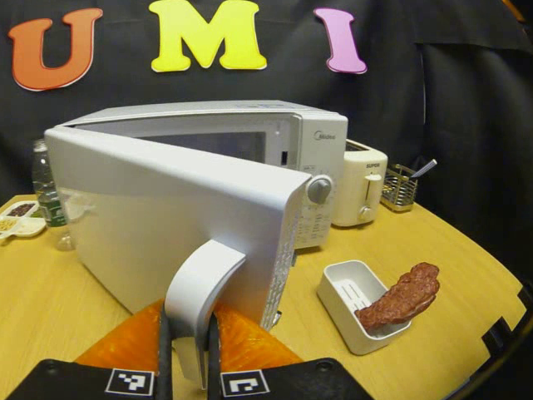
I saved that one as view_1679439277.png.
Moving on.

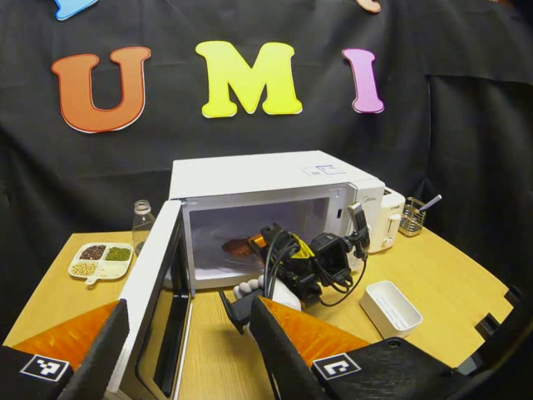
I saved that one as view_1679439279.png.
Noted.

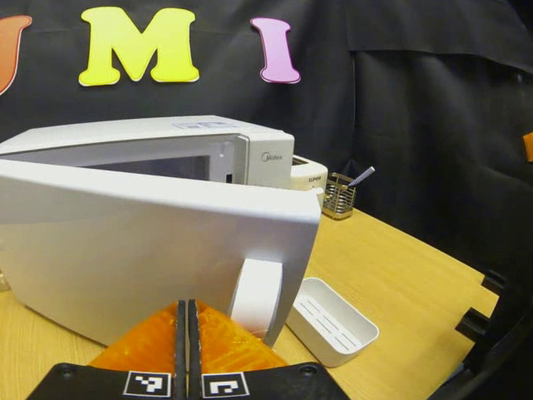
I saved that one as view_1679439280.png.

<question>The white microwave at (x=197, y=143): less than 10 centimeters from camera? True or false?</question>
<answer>False.</answer>
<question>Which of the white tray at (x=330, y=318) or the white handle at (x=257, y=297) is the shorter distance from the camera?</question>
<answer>white handle</answer>
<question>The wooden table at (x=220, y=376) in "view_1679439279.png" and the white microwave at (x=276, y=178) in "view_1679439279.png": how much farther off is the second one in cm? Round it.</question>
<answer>16</answer>
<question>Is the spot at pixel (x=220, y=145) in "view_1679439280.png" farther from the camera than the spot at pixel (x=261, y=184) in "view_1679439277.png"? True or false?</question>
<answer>True.</answer>
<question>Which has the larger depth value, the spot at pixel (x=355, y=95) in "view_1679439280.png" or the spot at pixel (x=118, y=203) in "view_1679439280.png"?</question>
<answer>spot at pixel (x=355, y=95) in "view_1679439280.png"</answer>
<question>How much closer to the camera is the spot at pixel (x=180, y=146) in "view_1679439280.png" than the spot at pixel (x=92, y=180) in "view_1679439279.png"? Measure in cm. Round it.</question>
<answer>36</answer>
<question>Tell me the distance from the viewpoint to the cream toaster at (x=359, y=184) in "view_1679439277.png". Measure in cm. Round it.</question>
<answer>47</answer>
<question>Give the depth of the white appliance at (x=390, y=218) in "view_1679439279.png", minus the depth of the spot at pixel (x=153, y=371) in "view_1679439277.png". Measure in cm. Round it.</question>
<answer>53</answer>
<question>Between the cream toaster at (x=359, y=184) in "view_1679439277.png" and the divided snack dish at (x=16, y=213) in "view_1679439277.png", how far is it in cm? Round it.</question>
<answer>72</answer>
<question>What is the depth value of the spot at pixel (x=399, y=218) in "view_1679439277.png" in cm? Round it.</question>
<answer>57</answer>
